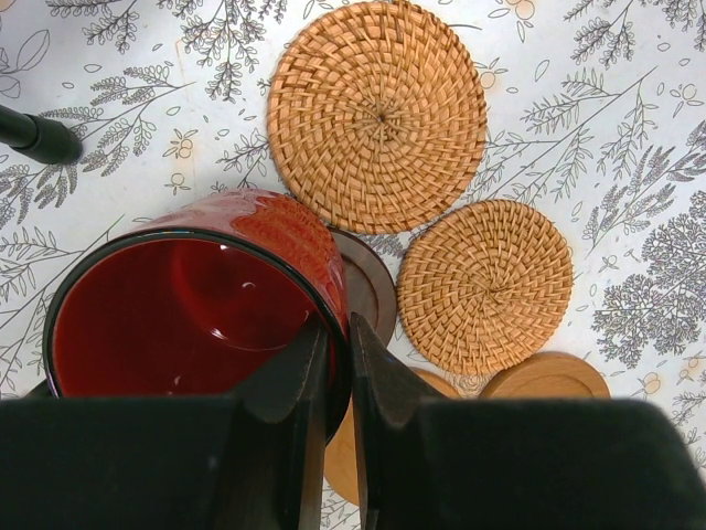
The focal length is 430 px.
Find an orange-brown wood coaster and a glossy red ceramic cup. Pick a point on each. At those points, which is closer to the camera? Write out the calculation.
Orange-brown wood coaster: pixel (376, 113), depth ≈ 20.4 cm
Glossy red ceramic cup: pixel (182, 304), depth ≈ 16.7 cm
Depths: 16.7 < 20.4
Closer: glossy red ceramic cup
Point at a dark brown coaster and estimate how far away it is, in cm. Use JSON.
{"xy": [368, 281], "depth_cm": 22.2}
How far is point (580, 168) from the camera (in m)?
0.231
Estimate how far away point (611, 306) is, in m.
0.254
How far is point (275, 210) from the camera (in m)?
0.161
